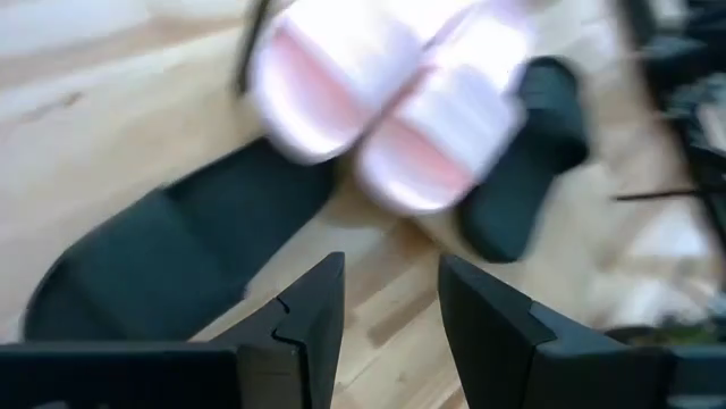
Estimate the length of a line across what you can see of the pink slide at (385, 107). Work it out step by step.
Physical size ≈ 20.1 cm
Opposite edges: (261, 107), (516, 107)
Apparent size = 516 - 261 = 255 px
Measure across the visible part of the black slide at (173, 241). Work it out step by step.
Physical size ≈ 9.7 cm
Opposite edges: (143, 196), (220, 313)
Apparent size = √((220 - 143)² + (313 - 196)²) = 140 px
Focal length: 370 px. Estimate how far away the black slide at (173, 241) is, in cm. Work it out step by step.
Depth = focal length × physical size / apparent size = 370 × 9.7 / 140 = 25.6 cm
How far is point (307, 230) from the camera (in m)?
0.32
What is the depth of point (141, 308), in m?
0.23
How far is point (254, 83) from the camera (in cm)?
25.3
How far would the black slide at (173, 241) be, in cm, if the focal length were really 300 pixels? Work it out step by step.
Depth = focal length × physical size / apparent size = 300 × 9.7 / 140 = 20.8 cm
